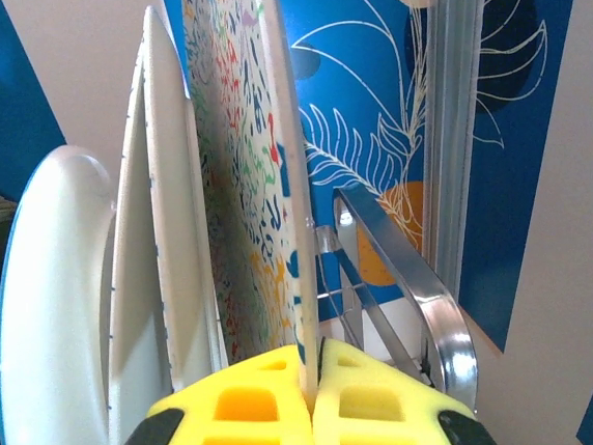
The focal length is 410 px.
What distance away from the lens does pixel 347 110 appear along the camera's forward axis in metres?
0.441

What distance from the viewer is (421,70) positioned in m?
0.437

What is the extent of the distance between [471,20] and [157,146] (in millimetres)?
399

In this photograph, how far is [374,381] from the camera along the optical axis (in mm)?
72

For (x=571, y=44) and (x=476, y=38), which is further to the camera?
(x=476, y=38)

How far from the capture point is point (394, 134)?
1.537ft

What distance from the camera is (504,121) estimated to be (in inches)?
15.55

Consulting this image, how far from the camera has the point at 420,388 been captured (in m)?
0.070

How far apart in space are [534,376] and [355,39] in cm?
41.4

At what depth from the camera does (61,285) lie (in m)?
0.156

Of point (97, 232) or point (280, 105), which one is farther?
point (97, 232)

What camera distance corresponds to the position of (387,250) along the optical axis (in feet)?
0.817

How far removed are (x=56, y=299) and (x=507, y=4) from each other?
40.5 centimetres

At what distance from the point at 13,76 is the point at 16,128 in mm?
47

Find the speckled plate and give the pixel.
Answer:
[239, 177]

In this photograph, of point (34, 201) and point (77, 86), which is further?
point (77, 86)

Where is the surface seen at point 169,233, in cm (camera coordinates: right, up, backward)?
(-3.0, -0.3, -9.8)

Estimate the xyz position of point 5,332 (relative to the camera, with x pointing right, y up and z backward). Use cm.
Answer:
(-9.9, -3.7, -13.9)
